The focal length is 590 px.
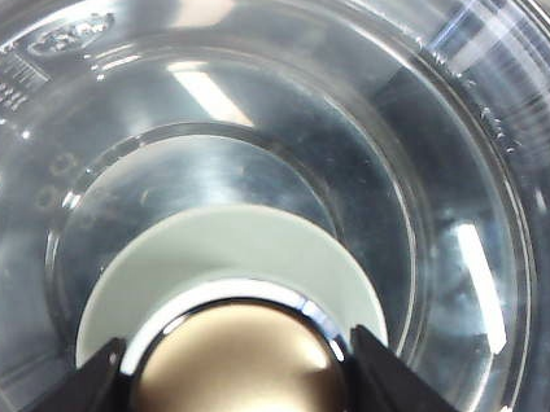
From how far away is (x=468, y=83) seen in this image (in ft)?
0.620

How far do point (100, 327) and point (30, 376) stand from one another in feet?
0.439

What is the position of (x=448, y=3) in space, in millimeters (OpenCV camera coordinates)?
(49, -58, 172)

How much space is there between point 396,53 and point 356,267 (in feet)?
0.273

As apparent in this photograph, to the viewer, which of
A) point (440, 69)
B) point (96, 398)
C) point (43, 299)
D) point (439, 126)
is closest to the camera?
point (96, 398)

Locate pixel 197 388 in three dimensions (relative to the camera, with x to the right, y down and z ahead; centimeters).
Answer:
(-1.4, 3.4, 10.9)

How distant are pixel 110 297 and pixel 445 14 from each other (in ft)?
0.404

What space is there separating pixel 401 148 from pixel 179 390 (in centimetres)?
17.3

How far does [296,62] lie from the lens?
0.242 meters

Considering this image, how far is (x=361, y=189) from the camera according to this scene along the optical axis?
275 millimetres

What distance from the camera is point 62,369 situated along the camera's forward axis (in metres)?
0.253

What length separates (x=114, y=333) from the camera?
12.6 cm

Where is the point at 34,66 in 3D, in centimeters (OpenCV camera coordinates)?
(-7.8, -4.5, 18.7)

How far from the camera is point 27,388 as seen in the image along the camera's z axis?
23.5 centimetres

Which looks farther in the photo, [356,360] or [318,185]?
[318,185]

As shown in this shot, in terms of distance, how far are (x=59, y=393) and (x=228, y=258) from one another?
0.146 ft

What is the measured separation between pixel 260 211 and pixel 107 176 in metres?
0.148

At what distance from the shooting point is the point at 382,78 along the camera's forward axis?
0.217m

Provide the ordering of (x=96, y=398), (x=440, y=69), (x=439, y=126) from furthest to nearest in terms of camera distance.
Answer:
(x=439, y=126) → (x=440, y=69) → (x=96, y=398)

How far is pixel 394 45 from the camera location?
19.2 centimetres

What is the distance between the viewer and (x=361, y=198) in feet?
0.905

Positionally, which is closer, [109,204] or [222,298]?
[222,298]

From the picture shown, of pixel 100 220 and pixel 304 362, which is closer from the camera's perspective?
pixel 304 362
